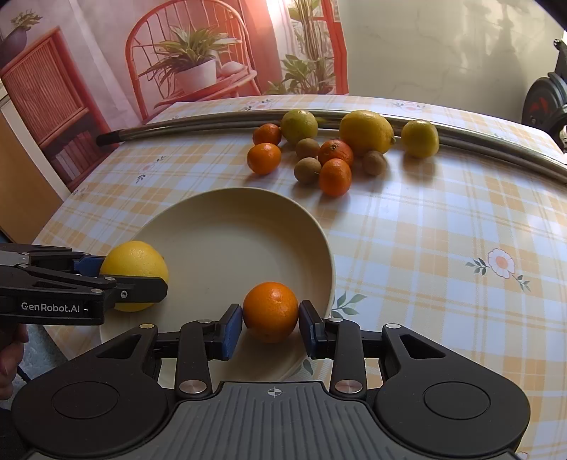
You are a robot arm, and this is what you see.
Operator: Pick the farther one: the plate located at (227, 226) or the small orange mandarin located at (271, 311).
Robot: the plate
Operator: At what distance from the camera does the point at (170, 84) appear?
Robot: 65.0 cm
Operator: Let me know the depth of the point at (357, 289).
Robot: 18.7 cm
